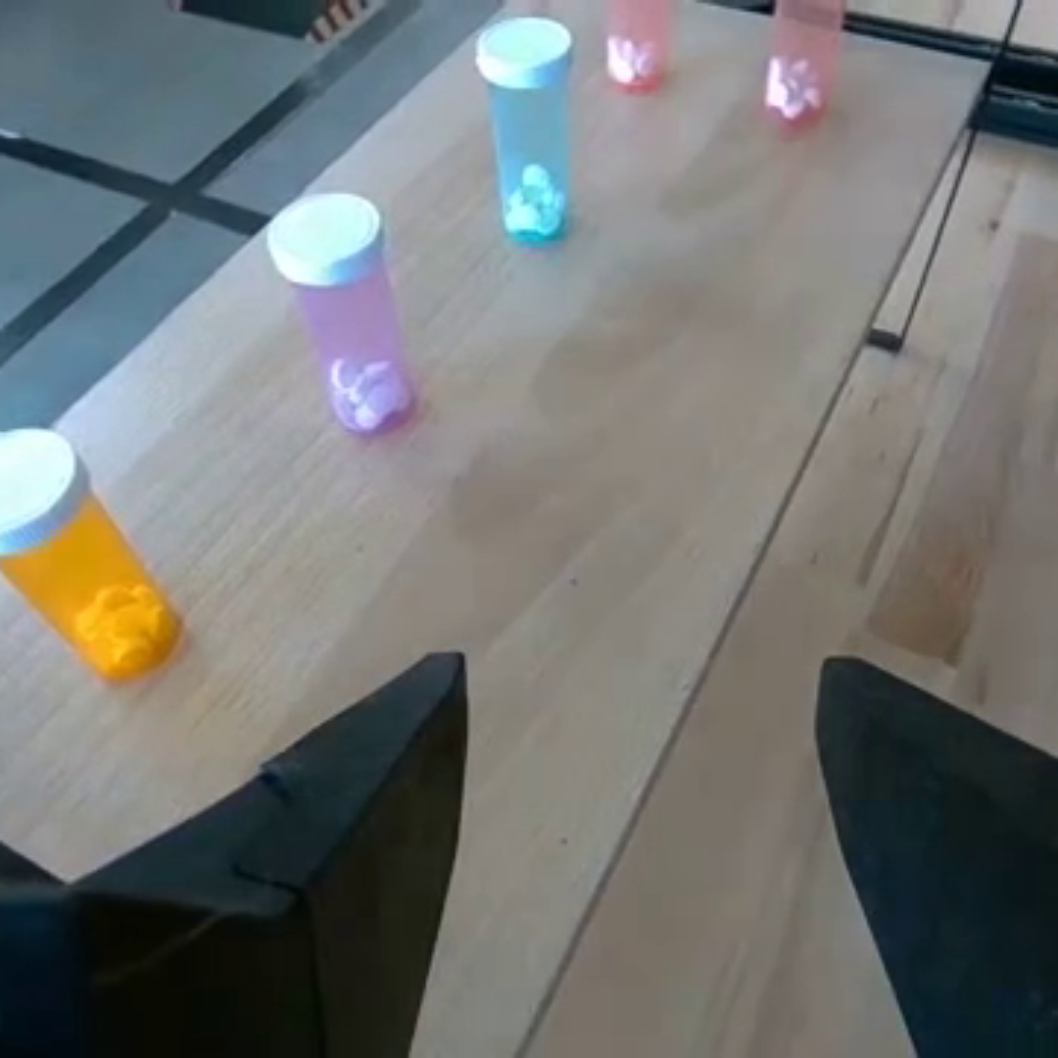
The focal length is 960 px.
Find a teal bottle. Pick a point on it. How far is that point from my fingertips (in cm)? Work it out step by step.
Where the fingertips would meet: at (661, 703), depth ≈ 11.0 cm
Teal bottle: at (530, 133), depth ≈ 28.4 cm
Forward = object depth − fingertip depth = 28.4 − 11.0 = 17.4 cm
Right of the fingertips ≈ -2.3 cm
Down from the fingertips ≈ -14.0 cm
Total distance = √(forward² + right² + down²) = √(17.4² + (-2.3)² + (-14.0)²) = 22.5 cm
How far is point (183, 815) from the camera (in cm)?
20.4
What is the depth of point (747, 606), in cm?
39.9
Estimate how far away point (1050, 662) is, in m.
0.38
